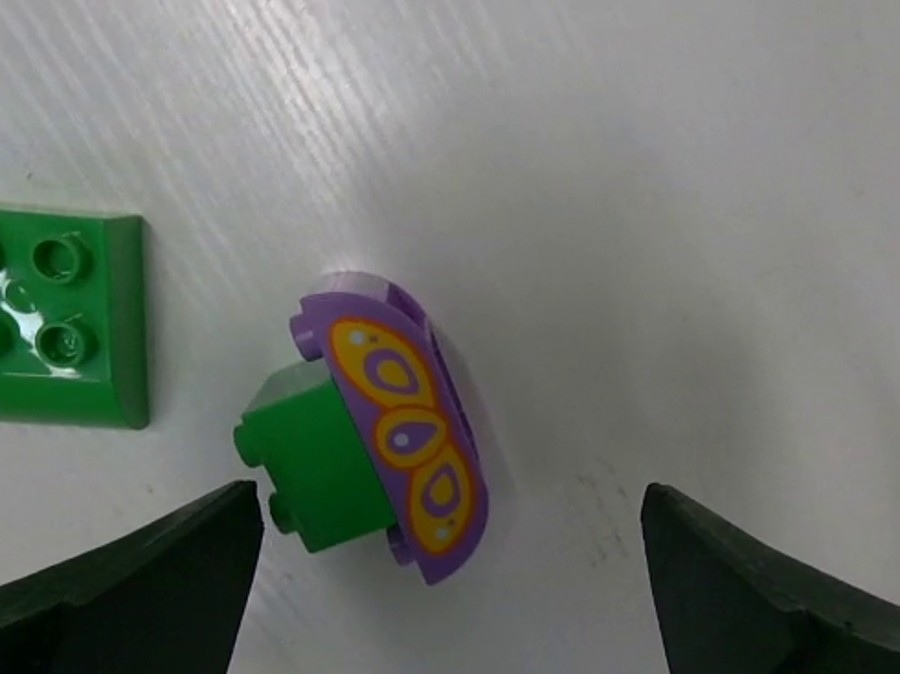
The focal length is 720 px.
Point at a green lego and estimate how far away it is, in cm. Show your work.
Location: (43, 302)
Edges: (39, 212), (39, 421)
Size in pixels = 421 - 212 = 209 px
True size: about 4.2 cm
Distance from the camera = focal length * true size / size in pixels = 720 * 4.2 / 209 = 14.5 cm
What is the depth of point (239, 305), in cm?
15.7
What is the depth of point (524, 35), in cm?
14.6
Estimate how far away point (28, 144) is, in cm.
14.4
